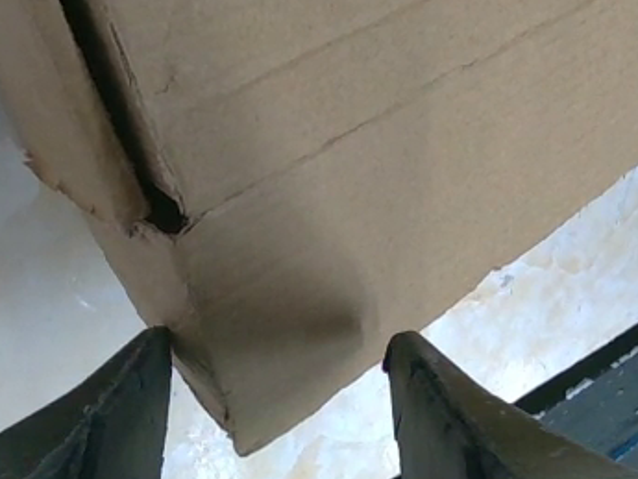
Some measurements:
- Estimate how far from the lens the surface at (98,394) is.
(A) 11 cm
(B) 18 cm
- A
- What's the distance between the surface at (478,374) and the surface at (150,58)?
(A) 44 cm
(B) 12 cm
(C) 84 cm
(D) 23 cm
- D
- How far is the surface at (239,293) from where the picture was taken?
(A) 7 cm
(B) 13 cm
(C) 4 cm
- B
- What is the range offset of the surface at (478,374) behind the surface at (296,106)?
(A) 18 cm
(B) 33 cm
- A
